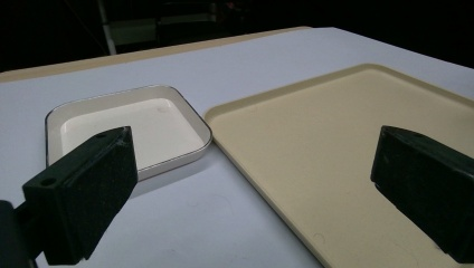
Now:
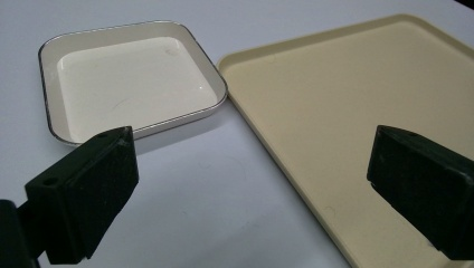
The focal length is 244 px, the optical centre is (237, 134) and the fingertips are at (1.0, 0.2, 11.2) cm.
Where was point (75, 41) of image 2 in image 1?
[78, 107]
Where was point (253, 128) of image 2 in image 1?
[238, 168]
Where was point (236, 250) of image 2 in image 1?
out of view
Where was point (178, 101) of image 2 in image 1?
[168, 149]
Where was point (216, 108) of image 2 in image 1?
[203, 152]
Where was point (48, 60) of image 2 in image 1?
[53, 125]
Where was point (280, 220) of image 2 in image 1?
[269, 251]
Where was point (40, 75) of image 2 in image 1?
[44, 136]
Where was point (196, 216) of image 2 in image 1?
[184, 252]
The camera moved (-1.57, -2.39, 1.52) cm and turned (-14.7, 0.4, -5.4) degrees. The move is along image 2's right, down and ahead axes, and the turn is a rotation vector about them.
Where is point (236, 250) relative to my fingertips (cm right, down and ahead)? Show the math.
Match in image 1: out of view, so can't triangulate
Depth ≈ 16.4 cm
Right of the camera = (x - centre x) * depth / focal length = (236 - 237) * 16.4 / 244 = -0.1 cm
Down from the camera = (y - centre y) * depth / focal length = (250 - 134) * 16.4 / 244 = 7.8 cm
Offset = (right, down, depth) - fingertips = (-0.1, 7.8, 16.4) - (1.0, 0.2, 11.2) = (-1.1, 7.6, 5.2) cm
Between the fingers? no
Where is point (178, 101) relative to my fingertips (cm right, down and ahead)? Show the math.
Match in image 1: (168, 149)
Lens distortion: small
Corrected for the turn = (168, 149) rotated by (14.7, -0.4, 5.4) degrees = (167, 79)
Shift in y = 79 - 101 = -22 px
Pixels from centre = 79 - 134 = -55 px
Depth = (focal length * move down - pixels from centre * move ahead) / shift = (244 * (-2.39) - (-55) * 1.52) / (-22) = (-583.16 - (-83.6)) / (-22) = -499.56 / (-22) = 22.7 cm
Right of the camera = (x - centre x) * depth / focal length = (178 - 237) * 22.7 / 244 = -5.5 cm
Down from the camera = (y - centre y) * depth / focal length = (101 - 134) * 22.7 / 244 = -3.1 cm
Offset = (right, down, depth) - fingertips = (-5.5, -3.1, 22.7) - (1.0, 0.2, 11.2) = (-6.5, -3.3, 11.5) cm
Between the fingers? no
